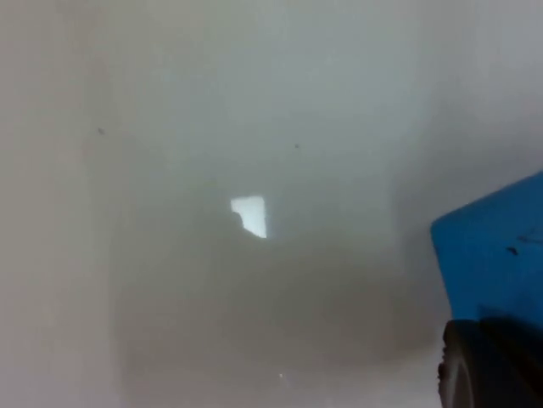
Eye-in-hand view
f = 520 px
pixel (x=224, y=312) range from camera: 123 millimetres.
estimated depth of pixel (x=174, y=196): 118 millimetres.
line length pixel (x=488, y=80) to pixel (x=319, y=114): 53 millimetres.
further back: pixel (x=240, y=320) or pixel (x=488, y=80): Pixel (x=488, y=80).
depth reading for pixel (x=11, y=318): 108 millimetres.
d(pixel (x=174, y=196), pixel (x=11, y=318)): 41 millimetres.
